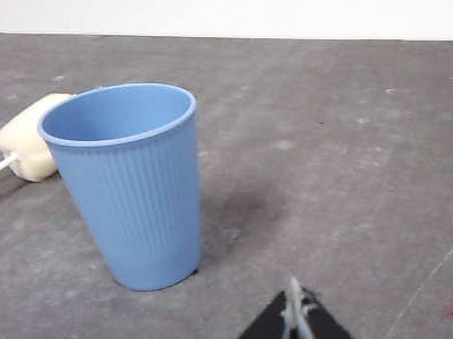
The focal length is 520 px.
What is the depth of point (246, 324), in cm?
29.1
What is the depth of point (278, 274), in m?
0.32
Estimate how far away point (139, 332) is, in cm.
29.1
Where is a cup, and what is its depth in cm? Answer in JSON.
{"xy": [131, 185], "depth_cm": 26.9}
